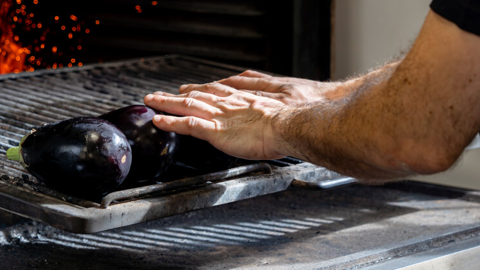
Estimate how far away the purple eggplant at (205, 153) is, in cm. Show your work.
Edges: (178, 142), (234, 163)
Actual span ≈ 7.2 cm
Apparent span = √((234 - 178)² + (163 - 142)²) = 60 px
Focal length ≈ 2080 px
Depth = focal length · actual span / apparent span = 2080 · 7.2 / 60 = 249.6 cm
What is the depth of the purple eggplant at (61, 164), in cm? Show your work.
Edges: (7, 156), (131, 156)
Actual span ≈ 14.0 cm
Apparent span = 131 - 7 = 124 px
Depth = focal length · actual span / apparent span = 2080 · 14.0 / 124 = 234.8 cm
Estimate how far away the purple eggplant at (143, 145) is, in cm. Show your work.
Edges: (128, 105), (157, 177)
Actual span ≈ 9.0 cm
Apparent span = √((157 - 128)² + (177 - 105)²) = 78 px
Depth = focal length · actual span / apparent span = 2080 · 9.0 / 78 = 240.0 cm
